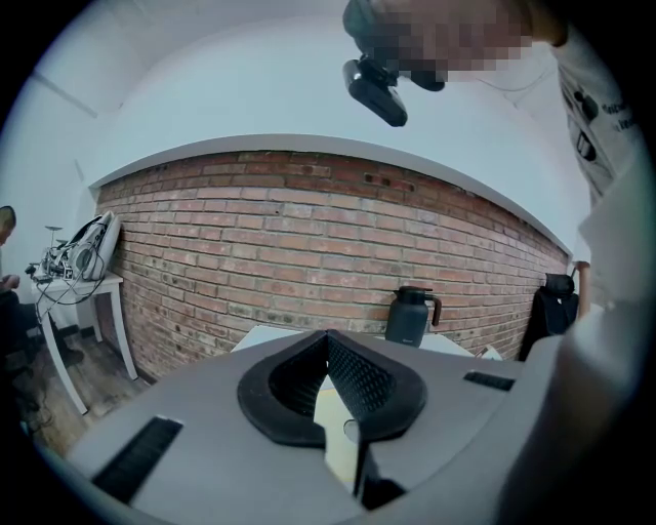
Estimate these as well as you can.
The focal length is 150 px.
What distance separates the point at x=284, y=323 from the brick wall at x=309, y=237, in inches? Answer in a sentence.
The brick wall at x=309, y=237 lies at a distance from the point at x=284, y=323 of about 13.3 in.
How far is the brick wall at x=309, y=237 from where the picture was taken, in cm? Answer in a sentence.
The camera sees the brick wall at x=309, y=237 at a depth of 55.8 cm.
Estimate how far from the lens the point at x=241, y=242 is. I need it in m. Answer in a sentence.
The z-distance from the camera to the point at x=241, y=242 is 0.548 m.
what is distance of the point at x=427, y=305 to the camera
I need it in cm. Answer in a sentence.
The z-distance from the camera to the point at x=427, y=305 is 57.0 cm.
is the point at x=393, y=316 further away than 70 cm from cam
no
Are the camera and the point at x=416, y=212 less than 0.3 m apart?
no
